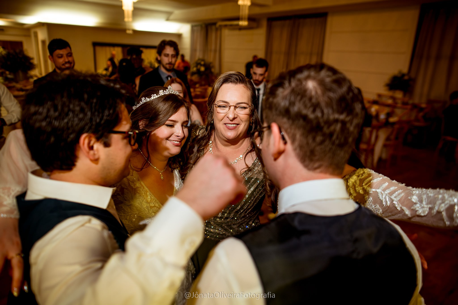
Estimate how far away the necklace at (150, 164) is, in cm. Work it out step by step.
Endpoints: (138, 147), (163, 178)
Physical size ≈ 13.7 cm
Apparent size = √((163 - 138)² + (178 - 147)²) = 40 px
Focal length ≈ 310 px
Distance = focal length · physical size / apparent size = 310 · 13.7 / 40 = 106.2 cm
